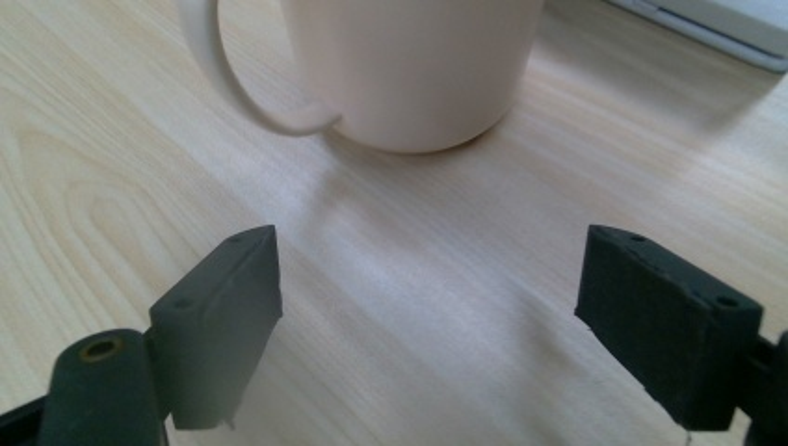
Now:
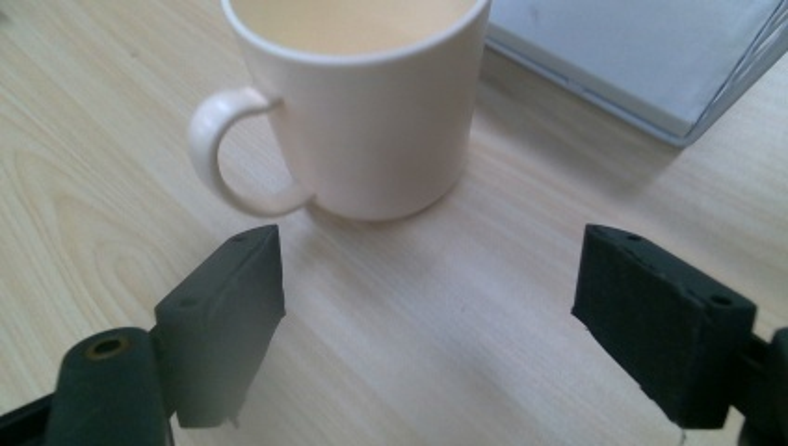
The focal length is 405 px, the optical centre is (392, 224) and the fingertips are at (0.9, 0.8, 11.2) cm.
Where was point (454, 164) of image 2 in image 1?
[506, 96]
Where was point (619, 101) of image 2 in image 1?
[705, 18]
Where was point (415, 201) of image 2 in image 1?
[458, 134]
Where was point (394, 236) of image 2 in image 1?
[436, 173]
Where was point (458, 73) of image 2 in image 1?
out of view
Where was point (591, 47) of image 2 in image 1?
out of view
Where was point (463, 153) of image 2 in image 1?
[517, 83]
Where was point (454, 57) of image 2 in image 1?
out of view
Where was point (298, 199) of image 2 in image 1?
[319, 119]
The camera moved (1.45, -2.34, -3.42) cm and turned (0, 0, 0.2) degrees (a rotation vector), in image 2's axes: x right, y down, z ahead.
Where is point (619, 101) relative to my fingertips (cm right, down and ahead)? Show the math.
Match in image 1: (705, 18)
Lens distortion: small
Without the rotation = (705, 18) rotated by (0, 0, -0.2) degrees = (704, 17)
Shift in x = 704 − 619 = 85 px
Pixels from centre = 704 − 392 = 312 px
Depth = (focal length × move right − pixels from centre × move ahead) / shift = (405 × 1.45 − 312 × (-3.42)) / 85 = (587.25 − (-1067.04)) / 85 = 1654.29 / 85 = 19.5 cm
Right of the camera ≈ 11.1 cm
Down from the camera ≈ -6.0 cm
Offset = (right, down, depth) − fingertips = (11.1, -6.0, 19.5) − (0.9, 0.8, 11.2) = (10.2, -6.8, 8.3) cm
Is that point where the fingertips would close? no
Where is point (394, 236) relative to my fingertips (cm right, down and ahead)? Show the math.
Match in image 1: (436, 173)
Lens distortion: small
Without the rotation = (436, 173) rotated by (0, 0, -0.2) degrees = (436, 173)
Shift in y = 173 − 236 = -63 px
Pixels from centre = 173 − 224 = -51 px
Depth = (focal length × move down − pixels from centre × move ahead) / shift = (405 × (-2.34) − (-51) × (-3.42)) / (-63) = (-947.7 − 174.42) / (-63) = -1122.12 / (-63) = 17.8 cm
Right of the camera = (x − centre x) × depth / focal length = (394 − 392) × 17.8 / 405 = 0.1 cm
Down from the camera = (y − centre y) × depth / focal length = (236 − 224) × 17.8 / 405 = 0.5 cm
Offset = (right, down, depth) − fingertips = (0.1, 0.5, 17.8) − (0.9, 0.8, 11.2) = (-0.8, -0.3, 6.6) cm
Is that point where the fingertips would close? no
